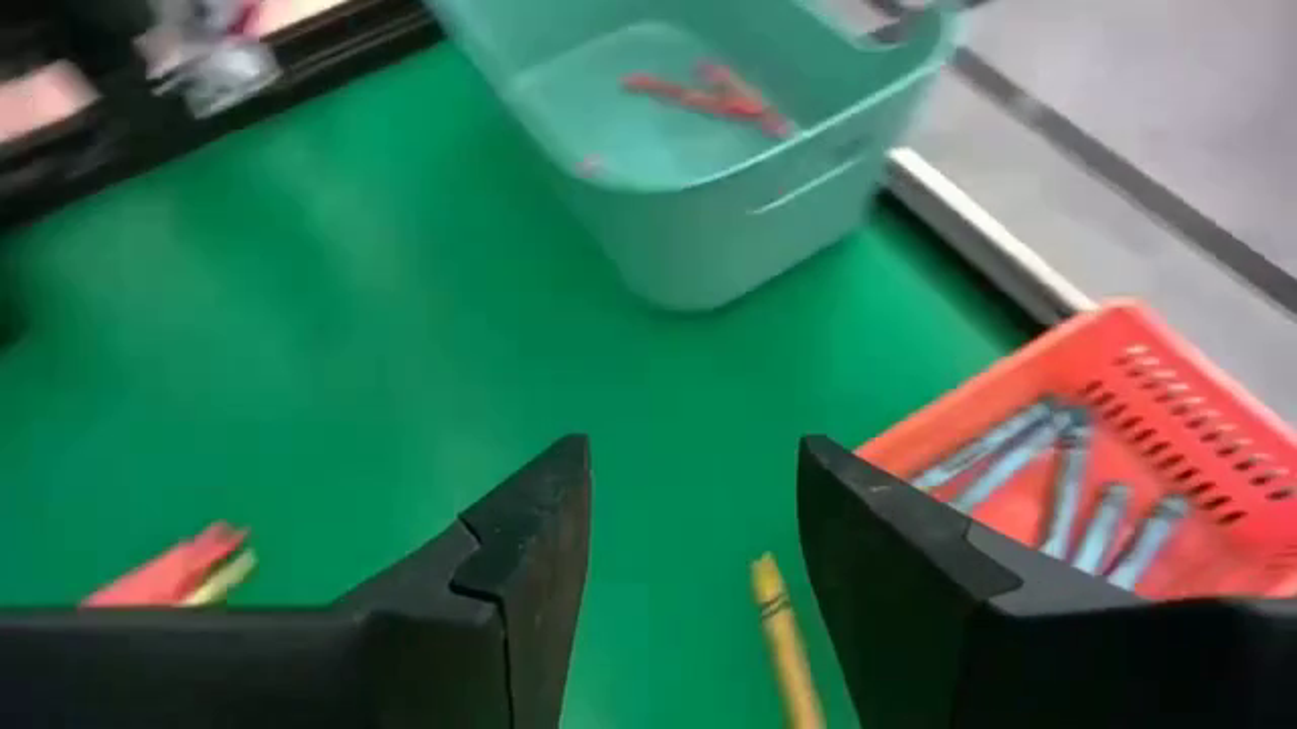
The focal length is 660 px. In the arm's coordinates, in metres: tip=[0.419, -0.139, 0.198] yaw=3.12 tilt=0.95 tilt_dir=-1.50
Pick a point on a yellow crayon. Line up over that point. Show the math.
Yellow crayon: at (781, 628)
Where the gripper would land: (731, 662)
Error right in the picture ≈ 0.021 m
Error up in the picture ≈ 0.011 m
Picture right, in the arm's axes = (cos(yaw), sin(yaw)) = (cos(3.12), sin(3.12)) = (-1.000, 0.022)
Picture up, in the arm's axes = (-sin(yaw), cos(yaw)) = (-0.022, -1.000)
Move = error right × picture right + error up × picture up = 0.021 × (-1.000, 0.022) + 0.011 × (-0.022, -1.000) = (-0.021, -0.011) m
New position = tip + move = (0.419, -0.139) + (-0.021, -0.011) = (0.398, -0.150) m
Length of the move = √((-0.021)² + (-0.011)²) = 0.024 m
Lined up to begin with (within 0.02 m)? 0.024 ≥ 0.02, so no
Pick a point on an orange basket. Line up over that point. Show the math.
Orange basket: at (1038, 379)
Where the gripper would land: (731, 662)
Error right in the picture ≈ 0.142 m
Error up in the picture ≈ 0.105 m
Picture right, in the arm's axes = (cos(yaw), sin(yaw)) = (cos(3.12), sin(3.12)) = (-1.000, 0.022)
Picture up, in the arm's axes = (-sin(yaw), cos(yaw)) = (-0.022, -1.000)
Move = error right × picture right + error up × picture up = 0.142 × (-1.000, 0.022) + 0.105 × (-0.022, -1.000) = (-0.144, -0.102) m
New position = tip + move = (0.419, -0.139) + (-0.144, -0.102) = (0.275, -0.241) m
Length of the move = √((-0.144)² + (-0.102)²) = 0.176 m
Lined up to begin with (within 0.02 m)? 0.176 ≥ 0.02, so no
